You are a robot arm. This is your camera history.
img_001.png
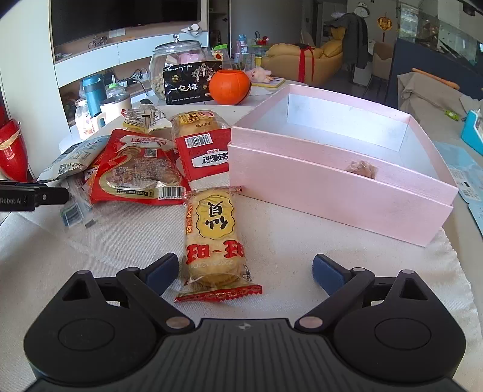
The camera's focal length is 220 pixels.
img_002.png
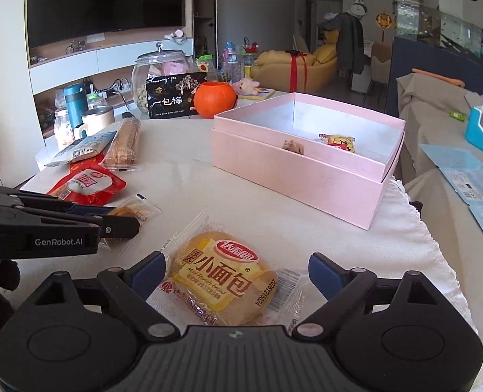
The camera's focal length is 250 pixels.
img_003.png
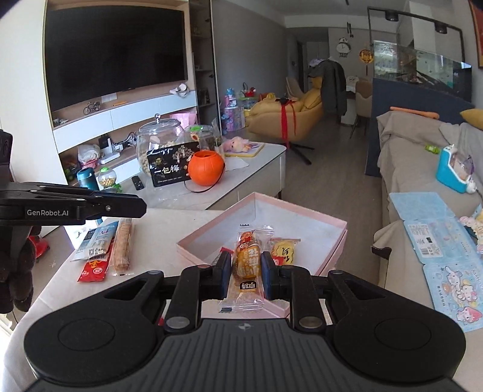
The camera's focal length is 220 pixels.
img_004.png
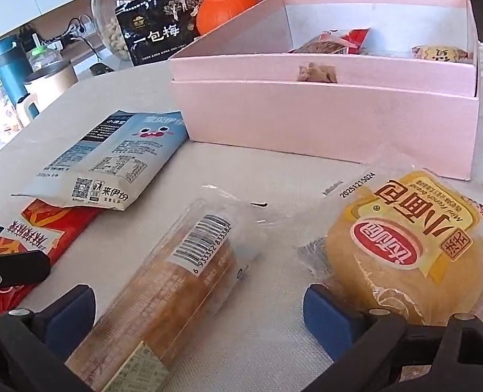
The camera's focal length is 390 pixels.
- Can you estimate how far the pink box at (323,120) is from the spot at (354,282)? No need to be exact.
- about 11 cm
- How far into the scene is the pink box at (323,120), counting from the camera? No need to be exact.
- about 22 cm
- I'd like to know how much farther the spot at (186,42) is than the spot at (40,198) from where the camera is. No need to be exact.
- about 64 cm
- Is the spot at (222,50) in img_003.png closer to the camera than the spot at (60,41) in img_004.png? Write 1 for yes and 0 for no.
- 0
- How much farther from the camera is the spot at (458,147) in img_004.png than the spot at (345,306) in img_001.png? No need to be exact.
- 12 cm
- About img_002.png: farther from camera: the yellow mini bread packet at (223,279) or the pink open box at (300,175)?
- the pink open box
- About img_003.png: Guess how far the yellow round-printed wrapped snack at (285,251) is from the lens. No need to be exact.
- about 35 cm
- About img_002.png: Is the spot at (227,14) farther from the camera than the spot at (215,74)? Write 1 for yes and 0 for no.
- 1
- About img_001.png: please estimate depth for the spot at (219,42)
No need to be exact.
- about 230 cm
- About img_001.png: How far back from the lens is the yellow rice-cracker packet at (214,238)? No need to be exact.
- about 15 cm
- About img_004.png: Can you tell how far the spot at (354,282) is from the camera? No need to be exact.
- about 14 cm
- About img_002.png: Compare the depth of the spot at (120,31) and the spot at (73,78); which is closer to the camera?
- the spot at (73,78)
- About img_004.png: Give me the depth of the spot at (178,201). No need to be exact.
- about 24 cm
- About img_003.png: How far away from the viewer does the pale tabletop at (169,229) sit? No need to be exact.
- about 47 cm
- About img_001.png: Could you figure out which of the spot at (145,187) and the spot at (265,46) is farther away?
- the spot at (265,46)
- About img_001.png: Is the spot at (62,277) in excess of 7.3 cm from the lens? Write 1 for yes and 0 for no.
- 1
